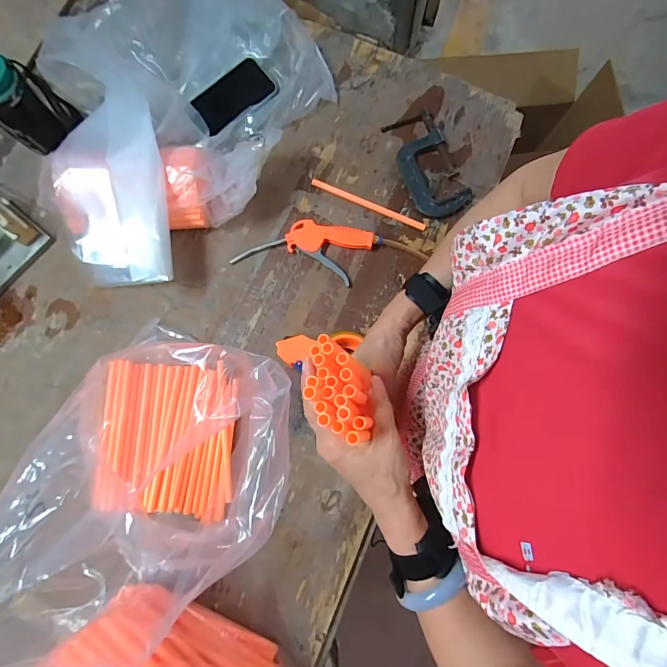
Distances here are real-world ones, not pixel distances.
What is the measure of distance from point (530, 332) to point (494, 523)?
0.376 feet

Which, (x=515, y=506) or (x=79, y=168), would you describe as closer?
(x=515, y=506)

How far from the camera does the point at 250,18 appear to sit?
2.176 ft

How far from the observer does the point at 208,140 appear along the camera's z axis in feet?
2.099

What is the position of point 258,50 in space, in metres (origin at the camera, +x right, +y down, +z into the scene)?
(-0.131, -0.495, 0.670)

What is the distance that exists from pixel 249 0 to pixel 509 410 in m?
0.807

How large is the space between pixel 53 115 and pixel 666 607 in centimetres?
89.3

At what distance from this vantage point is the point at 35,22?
0.712 m

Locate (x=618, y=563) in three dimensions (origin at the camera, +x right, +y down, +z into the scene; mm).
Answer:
(122, 99, 165)

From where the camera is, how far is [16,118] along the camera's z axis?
22.26 inches

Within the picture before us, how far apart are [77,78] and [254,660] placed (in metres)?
0.881

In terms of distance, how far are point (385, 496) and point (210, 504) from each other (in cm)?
33.1

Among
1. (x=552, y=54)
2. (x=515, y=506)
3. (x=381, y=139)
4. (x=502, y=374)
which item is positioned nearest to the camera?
(x=515, y=506)

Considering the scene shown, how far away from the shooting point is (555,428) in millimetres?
203

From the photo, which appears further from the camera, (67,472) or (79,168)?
(79,168)

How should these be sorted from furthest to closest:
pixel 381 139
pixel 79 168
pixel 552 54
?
1. pixel 552 54
2. pixel 381 139
3. pixel 79 168

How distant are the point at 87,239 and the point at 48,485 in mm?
384

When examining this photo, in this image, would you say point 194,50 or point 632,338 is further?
point 194,50

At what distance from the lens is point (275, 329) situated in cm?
60.8

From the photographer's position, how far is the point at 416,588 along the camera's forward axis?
319mm

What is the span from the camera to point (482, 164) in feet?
2.152

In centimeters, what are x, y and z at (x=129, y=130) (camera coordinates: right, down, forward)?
(-30.8, -30.6, 57.8)

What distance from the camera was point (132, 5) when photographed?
0.617 meters
